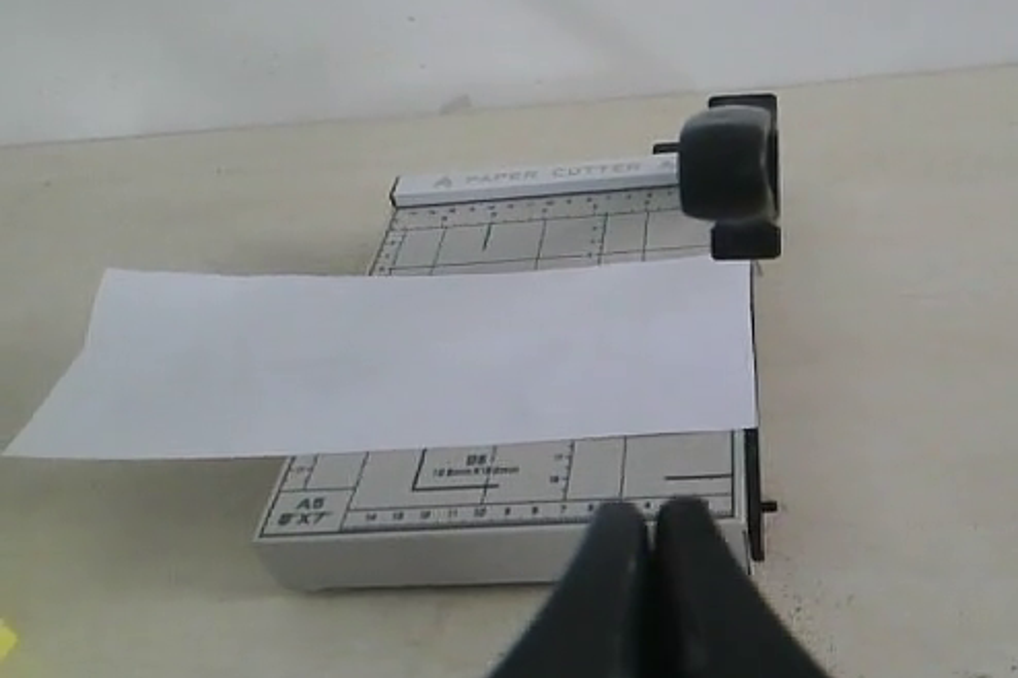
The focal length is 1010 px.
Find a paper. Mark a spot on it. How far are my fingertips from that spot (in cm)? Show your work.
Where the fingertips would meet: at (651, 568), depth ≈ 12.0 cm
Paper: at (198, 365), depth ≈ 44.3 cm
Forward = object depth - fingertip depth = 44.3 - 12.0 = 32.3 cm
Right of the fingertips ≈ -19.8 cm
Down from the fingertips ≈ -0.3 cm
Distance = sqrt(forward^2 + right^2 + down^2) = sqrt(32.3^2 + (-19.8)^2 + (-0.3)^2) = 37.9 cm
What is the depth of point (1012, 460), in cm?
39.3
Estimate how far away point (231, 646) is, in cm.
38.0
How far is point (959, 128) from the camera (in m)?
0.567
